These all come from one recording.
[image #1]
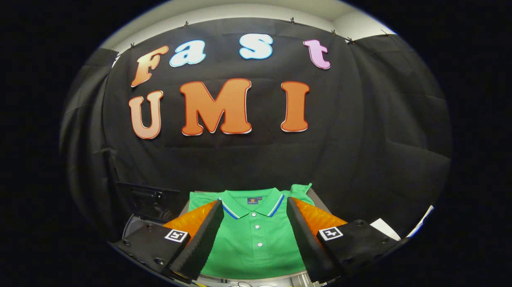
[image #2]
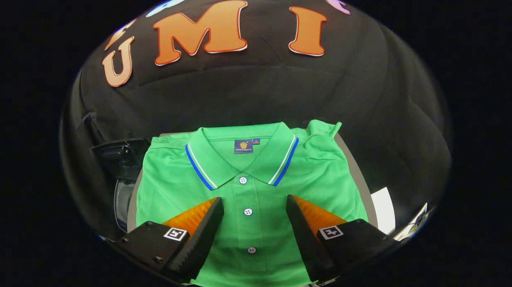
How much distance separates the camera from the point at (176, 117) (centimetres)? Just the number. 59.2
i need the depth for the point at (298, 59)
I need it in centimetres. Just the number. 41.7
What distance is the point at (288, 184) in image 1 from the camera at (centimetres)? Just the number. 79.5
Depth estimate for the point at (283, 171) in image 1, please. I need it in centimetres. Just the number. 76.8
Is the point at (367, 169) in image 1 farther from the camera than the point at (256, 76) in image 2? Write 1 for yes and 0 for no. 1
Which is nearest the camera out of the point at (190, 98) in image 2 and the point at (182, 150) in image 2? point at (182, 150) in image 2
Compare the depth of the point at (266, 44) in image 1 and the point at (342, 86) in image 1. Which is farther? point at (342, 86) in image 1
